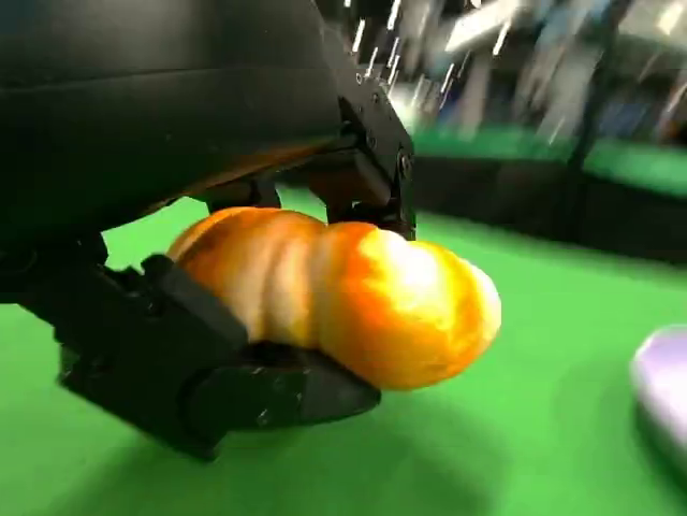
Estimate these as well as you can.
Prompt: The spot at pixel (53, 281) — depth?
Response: Roughly 2.8 inches

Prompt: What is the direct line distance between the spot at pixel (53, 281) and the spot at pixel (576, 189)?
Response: Roughly 32.8 inches

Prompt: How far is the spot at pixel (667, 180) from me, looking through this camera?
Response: Roughly 26.7 inches

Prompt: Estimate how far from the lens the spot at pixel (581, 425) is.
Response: Roughly 6.8 inches

